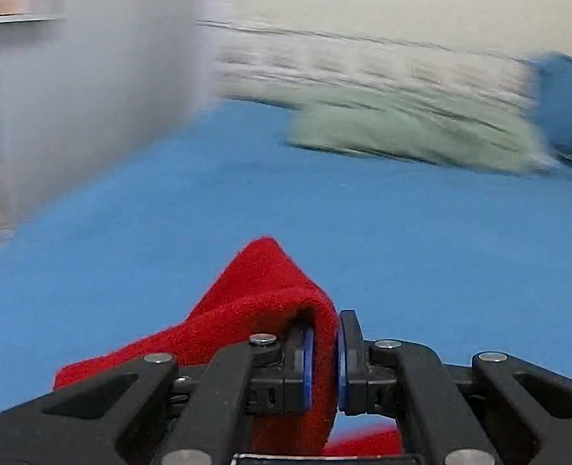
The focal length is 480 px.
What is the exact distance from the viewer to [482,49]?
4.439 ft

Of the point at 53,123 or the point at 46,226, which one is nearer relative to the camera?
the point at 46,226

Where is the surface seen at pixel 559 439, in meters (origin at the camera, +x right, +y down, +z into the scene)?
(0.042, 0.033, 0.062)

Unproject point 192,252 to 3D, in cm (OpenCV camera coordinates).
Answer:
(-11.9, 2.6, 59.9)

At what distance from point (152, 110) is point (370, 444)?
117.7cm

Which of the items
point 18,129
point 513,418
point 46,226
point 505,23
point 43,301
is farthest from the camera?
point 505,23

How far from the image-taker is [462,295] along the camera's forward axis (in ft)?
1.795

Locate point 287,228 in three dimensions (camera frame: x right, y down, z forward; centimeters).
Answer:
(0.2, -0.5, 69.0)

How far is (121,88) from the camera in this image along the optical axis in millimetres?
1108

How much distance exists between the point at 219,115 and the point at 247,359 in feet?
4.140

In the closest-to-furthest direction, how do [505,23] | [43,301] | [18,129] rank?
[43,301] < [18,129] < [505,23]

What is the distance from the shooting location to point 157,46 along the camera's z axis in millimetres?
1261

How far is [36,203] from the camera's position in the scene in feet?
2.731

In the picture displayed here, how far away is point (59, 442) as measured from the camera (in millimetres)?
65

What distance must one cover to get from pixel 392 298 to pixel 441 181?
0.512 metres

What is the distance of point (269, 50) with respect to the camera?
4.859ft

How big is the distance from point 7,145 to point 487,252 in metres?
0.801

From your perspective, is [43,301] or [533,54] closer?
[43,301]

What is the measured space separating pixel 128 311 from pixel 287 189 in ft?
1.422

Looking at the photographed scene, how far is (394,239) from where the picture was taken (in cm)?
68.5

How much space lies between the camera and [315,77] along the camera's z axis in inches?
58.03

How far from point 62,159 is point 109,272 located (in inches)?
19.14

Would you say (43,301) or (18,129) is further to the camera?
(18,129)
